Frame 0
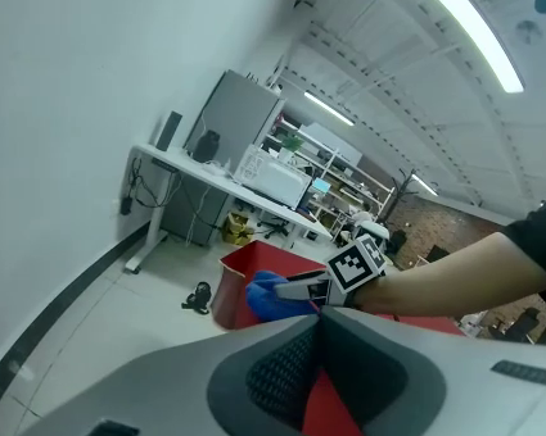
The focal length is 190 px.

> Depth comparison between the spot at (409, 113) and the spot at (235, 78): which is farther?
spot at (409, 113)
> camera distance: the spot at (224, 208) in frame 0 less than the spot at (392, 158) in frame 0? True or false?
true
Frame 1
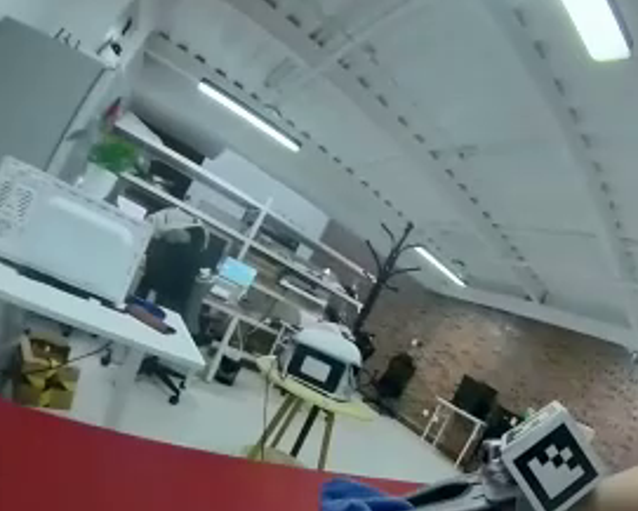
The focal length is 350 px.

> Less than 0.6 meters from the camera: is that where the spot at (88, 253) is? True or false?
false
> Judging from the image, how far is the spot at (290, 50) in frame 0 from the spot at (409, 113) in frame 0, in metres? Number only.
2.22
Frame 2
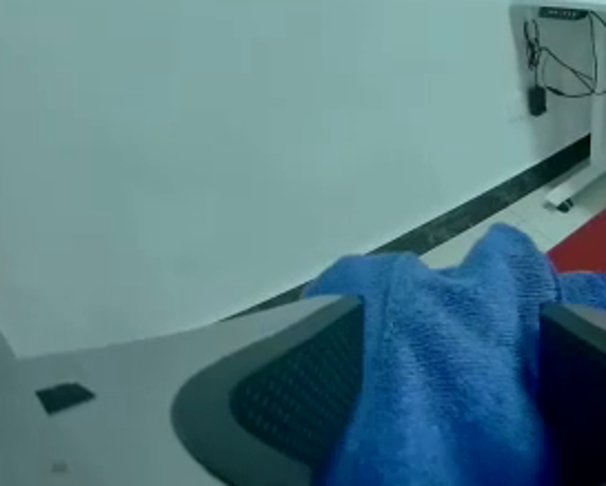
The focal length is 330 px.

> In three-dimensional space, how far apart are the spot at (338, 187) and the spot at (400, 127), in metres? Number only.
0.24
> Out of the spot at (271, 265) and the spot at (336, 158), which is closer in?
spot at (336, 158)
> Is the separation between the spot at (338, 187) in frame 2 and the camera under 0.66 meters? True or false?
false
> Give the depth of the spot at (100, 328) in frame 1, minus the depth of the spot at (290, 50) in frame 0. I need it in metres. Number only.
-1.38
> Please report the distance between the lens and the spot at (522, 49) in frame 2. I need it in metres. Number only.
0.76
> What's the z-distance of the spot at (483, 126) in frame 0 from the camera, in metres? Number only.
1.53
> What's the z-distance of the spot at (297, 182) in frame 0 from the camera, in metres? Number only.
1.26
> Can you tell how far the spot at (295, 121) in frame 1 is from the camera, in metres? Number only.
4.40
